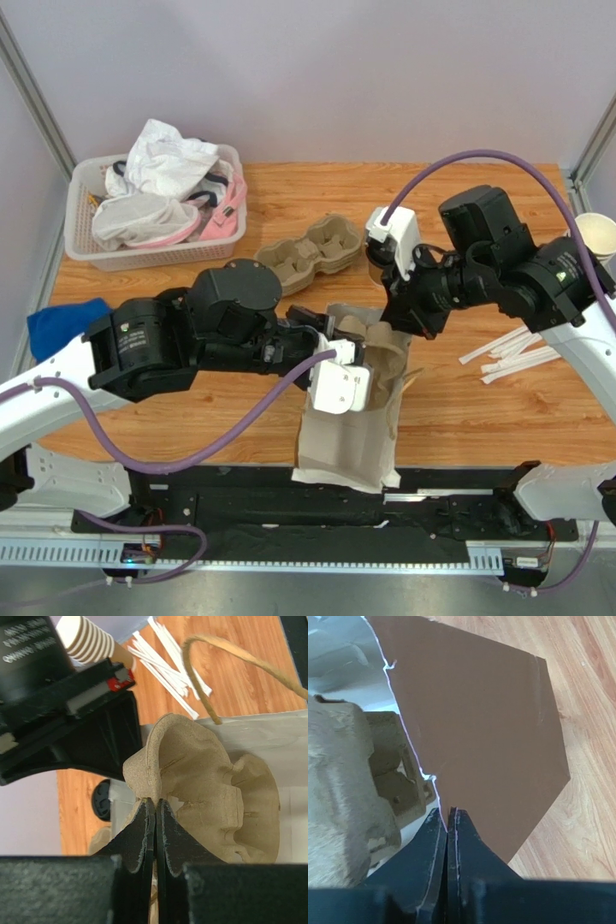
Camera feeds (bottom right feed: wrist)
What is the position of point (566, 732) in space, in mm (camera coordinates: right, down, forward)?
(113, -41, 437)

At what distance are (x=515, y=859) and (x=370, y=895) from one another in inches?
16.84

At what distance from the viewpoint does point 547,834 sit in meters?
0.443

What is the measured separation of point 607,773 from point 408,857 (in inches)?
14.96

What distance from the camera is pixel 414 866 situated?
8.9 centimetres

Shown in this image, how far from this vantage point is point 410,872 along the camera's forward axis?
0.086 m

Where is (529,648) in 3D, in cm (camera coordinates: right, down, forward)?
(7.4, -13.4, 43.9)

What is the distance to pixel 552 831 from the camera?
0.442 meters

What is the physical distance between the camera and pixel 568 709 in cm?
43.7

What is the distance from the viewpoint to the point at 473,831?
0.116 metres

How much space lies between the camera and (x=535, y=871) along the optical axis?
0.446 m

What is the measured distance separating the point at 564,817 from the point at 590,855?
5.0cm

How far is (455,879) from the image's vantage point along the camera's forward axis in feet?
0.270

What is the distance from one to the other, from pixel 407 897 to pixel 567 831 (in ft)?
1.289

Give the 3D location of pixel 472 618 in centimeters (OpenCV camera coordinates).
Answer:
(1.1, -16.9, 44.4)

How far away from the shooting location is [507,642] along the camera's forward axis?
0.441 m

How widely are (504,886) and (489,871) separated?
5.4 centimetres
